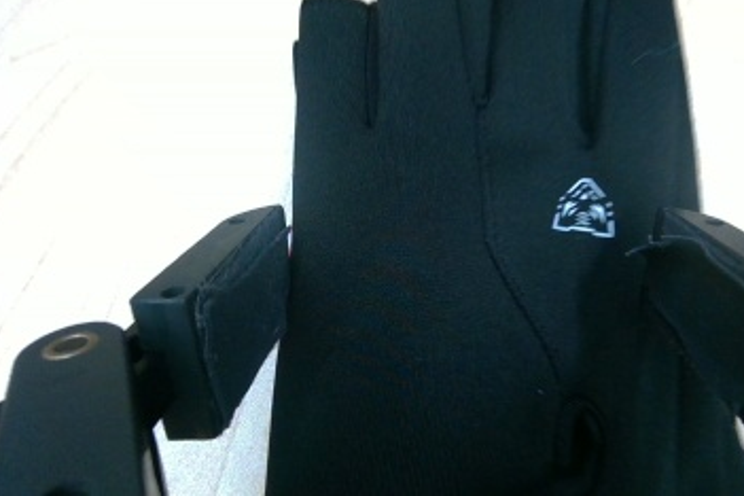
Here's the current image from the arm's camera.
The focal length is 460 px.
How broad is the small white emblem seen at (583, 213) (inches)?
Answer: 0.5 inches
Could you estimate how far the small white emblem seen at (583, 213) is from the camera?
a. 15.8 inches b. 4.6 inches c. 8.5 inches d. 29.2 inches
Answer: b
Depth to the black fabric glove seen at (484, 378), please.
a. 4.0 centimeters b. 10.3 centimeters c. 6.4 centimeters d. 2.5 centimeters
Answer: b
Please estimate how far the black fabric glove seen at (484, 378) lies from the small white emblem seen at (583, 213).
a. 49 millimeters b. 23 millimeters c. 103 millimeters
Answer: a
